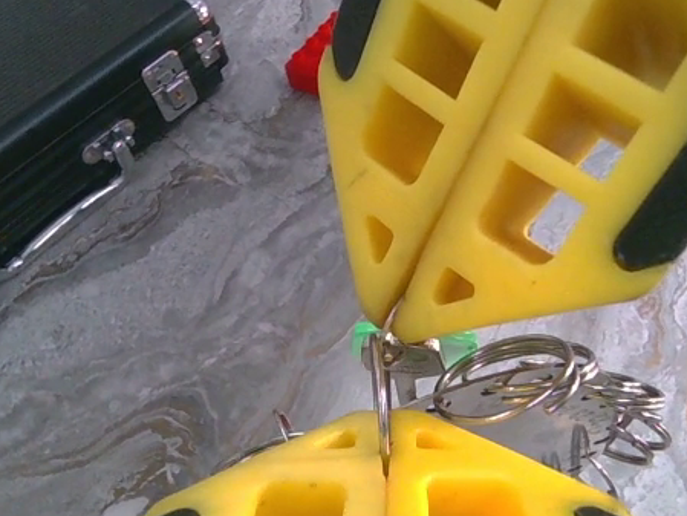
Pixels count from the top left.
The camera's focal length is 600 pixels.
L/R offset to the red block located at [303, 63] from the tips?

5.2cm to the left

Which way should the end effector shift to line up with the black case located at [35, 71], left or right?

left

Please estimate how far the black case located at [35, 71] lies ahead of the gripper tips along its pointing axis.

approx. 27.5cm

